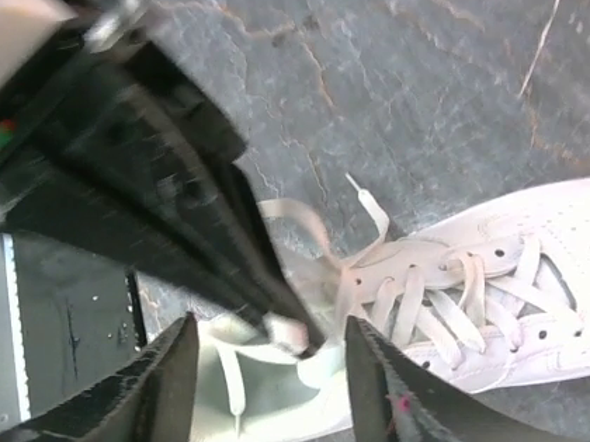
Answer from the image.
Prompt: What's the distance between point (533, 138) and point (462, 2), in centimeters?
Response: 10.3 cm

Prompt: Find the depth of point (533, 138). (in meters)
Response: 0.320 m

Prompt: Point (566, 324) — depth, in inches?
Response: 8.8 in

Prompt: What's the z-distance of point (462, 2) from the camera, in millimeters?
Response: 358 mm

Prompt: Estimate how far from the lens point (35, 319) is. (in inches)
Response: 17.5 in

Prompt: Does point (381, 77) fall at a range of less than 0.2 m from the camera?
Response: no

